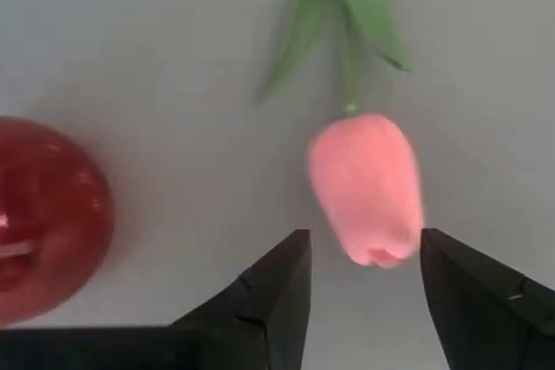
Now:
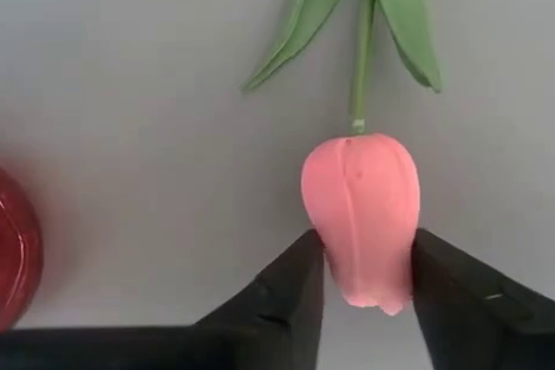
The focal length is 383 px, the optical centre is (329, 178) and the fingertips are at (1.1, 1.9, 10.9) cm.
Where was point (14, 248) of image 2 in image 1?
[89, 220]
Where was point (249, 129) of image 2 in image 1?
[264, 130]
